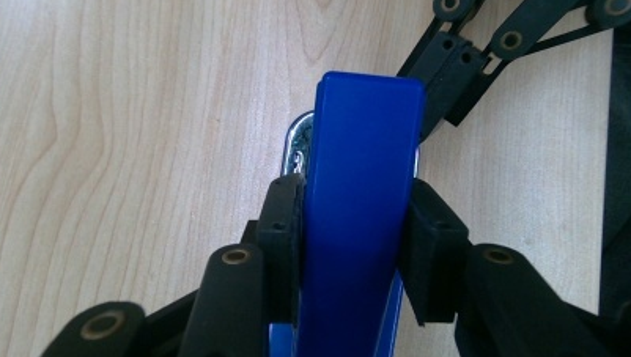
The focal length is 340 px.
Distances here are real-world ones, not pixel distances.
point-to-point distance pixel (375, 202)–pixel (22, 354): 17.5 centimetres
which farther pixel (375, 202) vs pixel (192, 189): pixel (192, 189)
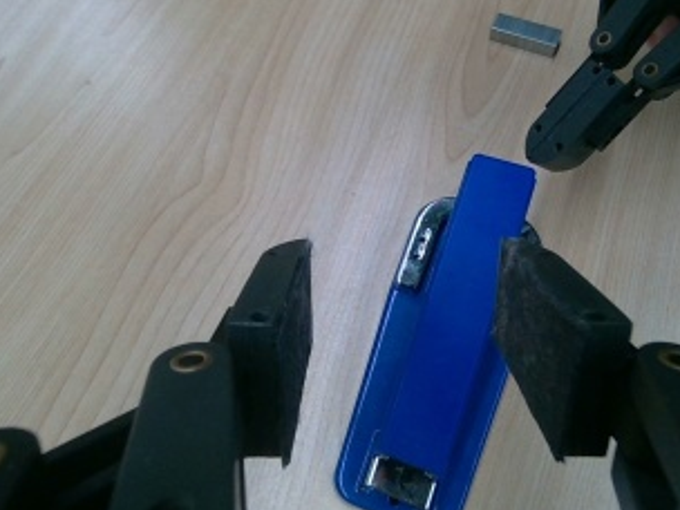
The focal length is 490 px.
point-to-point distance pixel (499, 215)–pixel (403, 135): 9.9 centimetres
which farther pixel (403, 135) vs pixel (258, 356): pixel (403, 135)
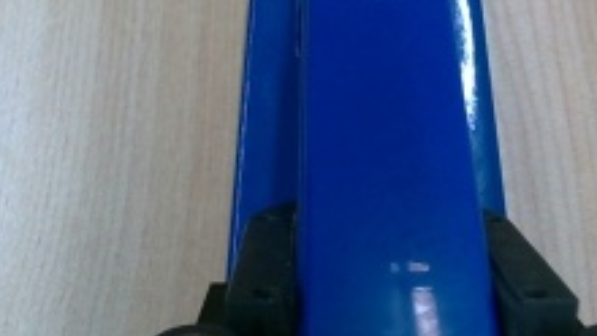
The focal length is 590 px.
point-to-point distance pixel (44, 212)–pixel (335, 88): 7.6 centimetres
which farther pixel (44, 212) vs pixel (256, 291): pixel (44, 212)
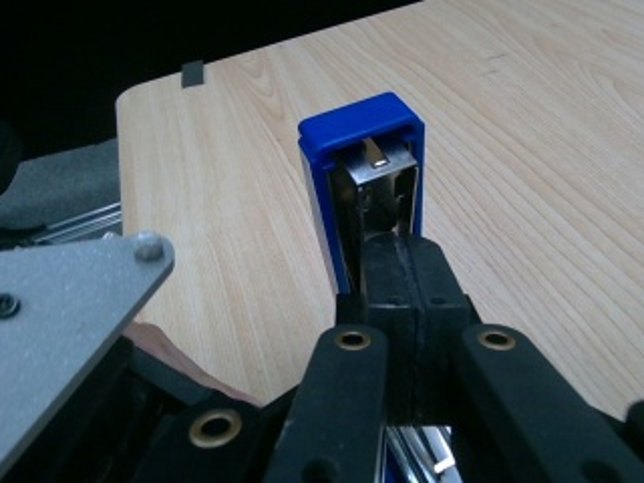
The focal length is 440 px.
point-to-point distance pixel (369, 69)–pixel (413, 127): 30.4 centimetres
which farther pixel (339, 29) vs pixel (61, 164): pixel (61, 164)
